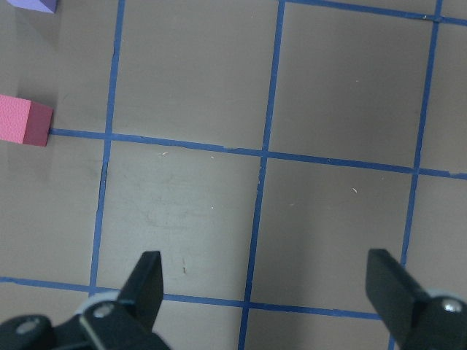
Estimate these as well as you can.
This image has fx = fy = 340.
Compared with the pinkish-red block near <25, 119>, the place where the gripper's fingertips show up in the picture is lower.
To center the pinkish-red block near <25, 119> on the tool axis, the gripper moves 30.4cm left and 4.8cm up.
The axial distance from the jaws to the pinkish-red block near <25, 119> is 30.5cm.
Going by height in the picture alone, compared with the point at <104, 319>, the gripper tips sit higher.
